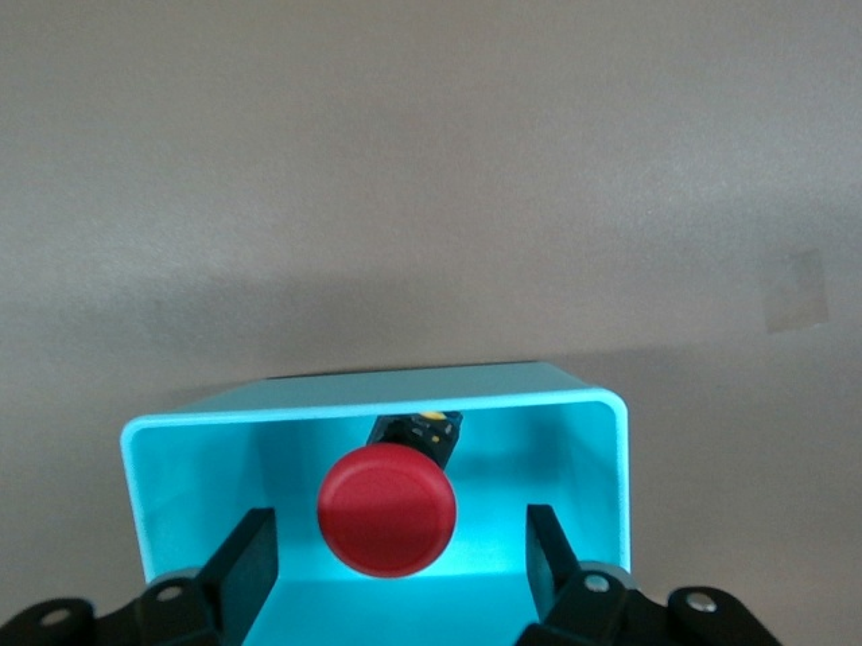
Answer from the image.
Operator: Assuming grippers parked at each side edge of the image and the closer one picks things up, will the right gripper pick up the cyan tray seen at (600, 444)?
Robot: yes
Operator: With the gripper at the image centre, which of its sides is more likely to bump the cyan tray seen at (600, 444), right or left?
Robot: right
